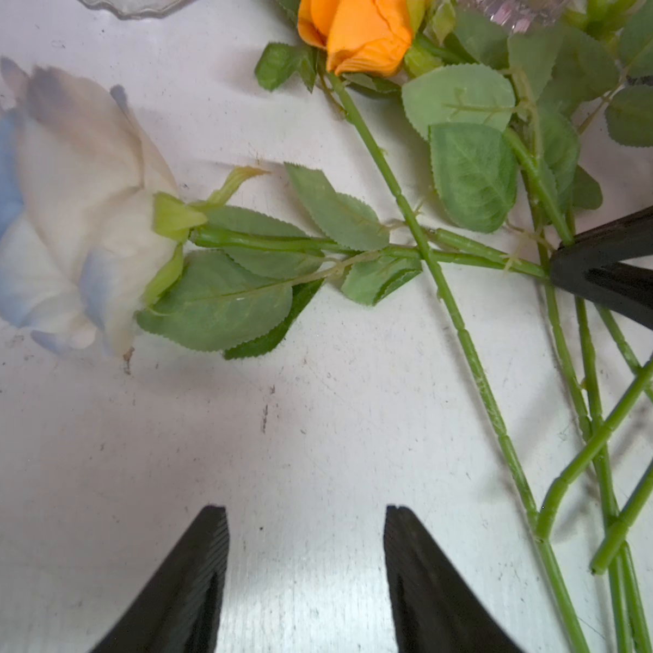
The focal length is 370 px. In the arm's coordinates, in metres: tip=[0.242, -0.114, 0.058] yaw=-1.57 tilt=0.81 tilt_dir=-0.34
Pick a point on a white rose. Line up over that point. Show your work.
White rose: pixel (73, 215)
Where the gripper would land: (261, 498)
Error right in the picture ≈ -0.061 m
Error up in the picture ≈ 0.069 m
Picture right, in the arm's axes = (cos(yaw), sin(yaw)) = (cos(-1.57), sin(-1.57)) = (0.001, -1.000)
Picture up, in the arm's axes = (-sin(yaw), cos(yaw)) = (1.000, 0.001)
Move = error right * picture right + error up * picture up = -0.061 * (0.001, -1.000) + 0.069 * (1.000, 0.001) = (0.069, 0.061) m
Target = tip + move = (0.242, -0.114) + (0.069, 0.061) = (0.311, -0.053) m
Distance to move = sqrt(0.069^2 + 0.061^2) = 0.092 m
Already lined up (within 0.02 m)? 0.092 >= 0.02, so no
